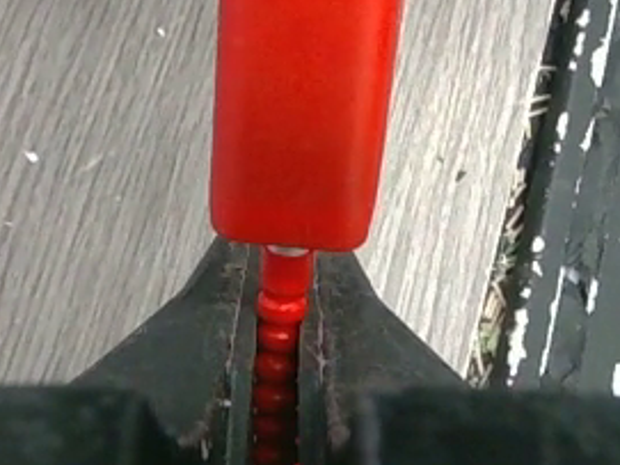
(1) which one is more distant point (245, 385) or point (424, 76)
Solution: Point (424, 76).
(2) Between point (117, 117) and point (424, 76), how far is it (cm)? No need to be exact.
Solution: 9 centimeters.
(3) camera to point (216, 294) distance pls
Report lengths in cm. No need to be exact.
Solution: 11 centimeters.
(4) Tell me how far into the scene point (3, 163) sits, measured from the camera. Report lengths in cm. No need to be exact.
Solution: 24 centimeters.
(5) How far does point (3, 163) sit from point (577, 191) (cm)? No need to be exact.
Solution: 16 centimeters.
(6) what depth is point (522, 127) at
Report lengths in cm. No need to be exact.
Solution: 26 centimeters.
